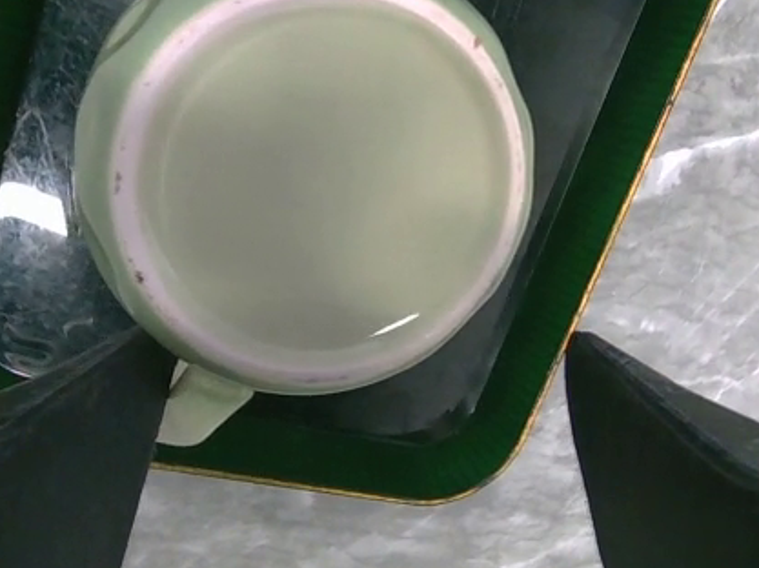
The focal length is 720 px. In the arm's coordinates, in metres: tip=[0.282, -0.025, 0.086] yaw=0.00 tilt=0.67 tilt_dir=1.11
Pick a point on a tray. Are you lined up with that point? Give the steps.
Tray: at (625, 37)
Spot straight below the gripper: (294, 248)
Error right in the picture ≈ 0.107 m
Error up in the picture ≈ 0.063 m
Picture right, in the arm's axes = (cos(yaw), sin(yaw)) = (cos(0.00), sin(0.00)) = (1.000, 0.000)
Picture up, in the arm's axes = (-sin(yaw), cos(yaw)) = (0.000, 1.000)
Move = error right · picture right + error up · picture up = 0.107 · (1.000, 0.000) + 0.063 · (0.000, 1.000) = (0.107, 0.063) m
New position = tip + move = (0.282, -0.025) + (0.107, 0.063) = (0.389, 0.038) m
Length of the move = √(0.107² + 0.063²) = 0.124 m
Lined up (within 0.02 m)? 0.124 ≥ 0.02, so no
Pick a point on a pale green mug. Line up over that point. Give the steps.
Pale green mug: at (315, 162)
Spot straight below the gripper: (294, 248)
Error right in the picture ≈ -0.017 m, after correcting for the viewing angle (in raw pixels, the point is right of the landing spot)
Error up in the picture ≈ 0.043 m
Picture right, in the arm's axes = (cos(yaw), sin(yaw)) = (cos(0.00), sin(0.00)) = (1.000, 0.000)
Picture up, in the arm's axes = (-sin(yaw), cos(yaw)) = (0.000, 1.000)
Move = error right · picture right + error up · picture up = -0.017 · (1.000, 0.000) + 0.043 · (0.000, 1.000) = (-0.017, 0.043) m
New position = tip + move = (0.282, -0.025) + (-0.017, 0.043) = (0.265, 0.018) m
Length of the move = √((-0.017)² + 0.043²) = 0.046 m
Already lined up (within 0.02 m)? 0.046 ≥ 0.02, so no
